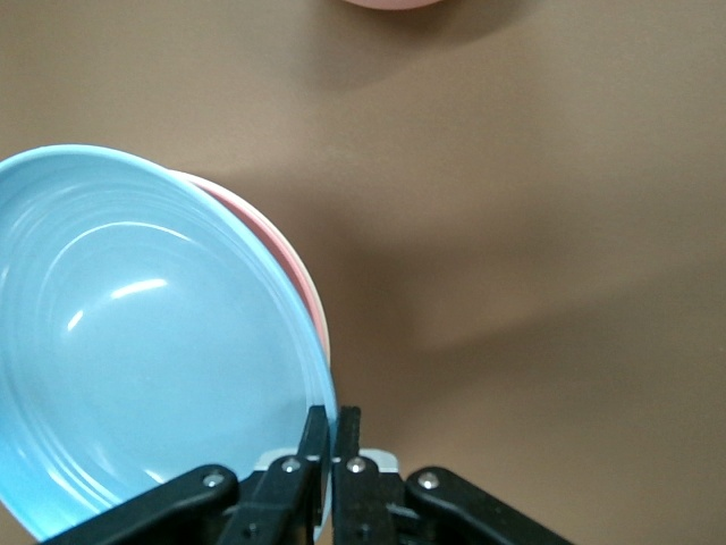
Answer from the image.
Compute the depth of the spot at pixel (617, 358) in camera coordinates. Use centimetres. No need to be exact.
Roughly 24cm.
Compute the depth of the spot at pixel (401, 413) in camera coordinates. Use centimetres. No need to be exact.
Roughly 26cm.
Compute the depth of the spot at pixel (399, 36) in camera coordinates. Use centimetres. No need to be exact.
Roughly 23cm.
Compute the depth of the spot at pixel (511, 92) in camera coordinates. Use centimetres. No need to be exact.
Roughly 23cm.
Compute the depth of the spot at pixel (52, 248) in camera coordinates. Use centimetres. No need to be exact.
Roughly 16cm.
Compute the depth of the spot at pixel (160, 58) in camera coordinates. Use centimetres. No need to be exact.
Roughly 25cm.
